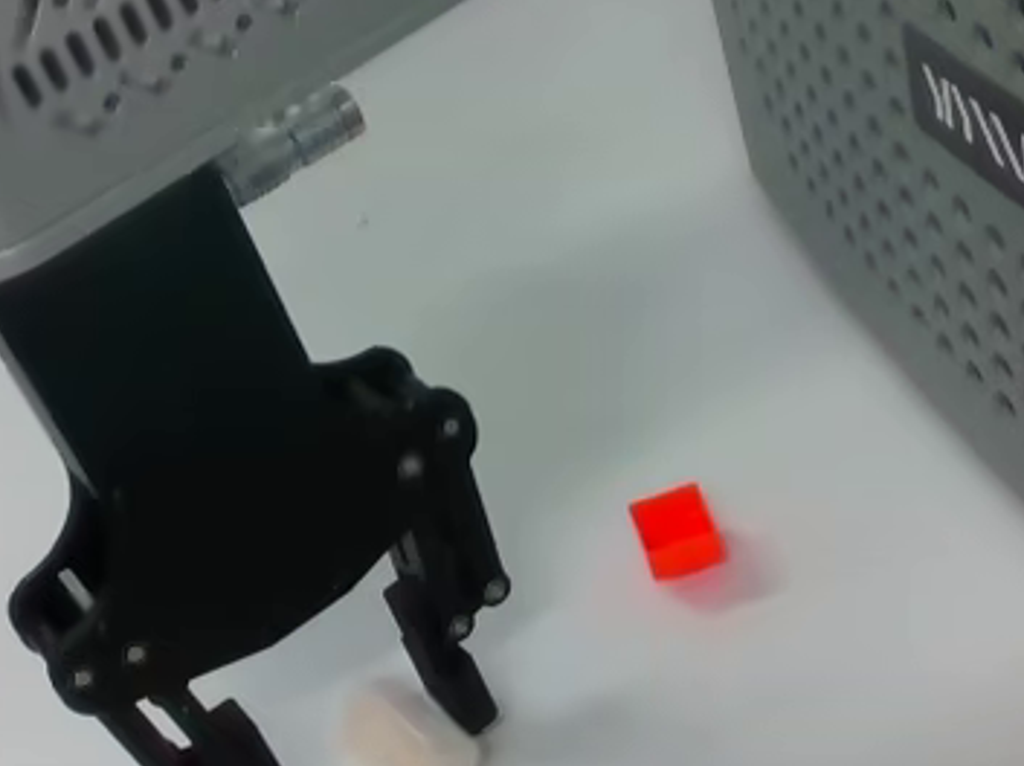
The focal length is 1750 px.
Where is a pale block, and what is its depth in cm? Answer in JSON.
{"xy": [413, 750], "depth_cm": 36.6}
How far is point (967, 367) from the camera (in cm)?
34.8
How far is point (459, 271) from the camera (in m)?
0.472
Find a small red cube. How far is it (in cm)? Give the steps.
Position in the image: (677, 532)
Edges: (661, 490), (694, 574)
Span in pixels = sqrt((694 - 661)^2 + (574 - 490)^2) = 90 px
Real span: about 1.9 cm
Depth = focal length * real span / span in pixels = 1750 * 1.9 / 90 = 36.9 cm
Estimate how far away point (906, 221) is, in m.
0.343
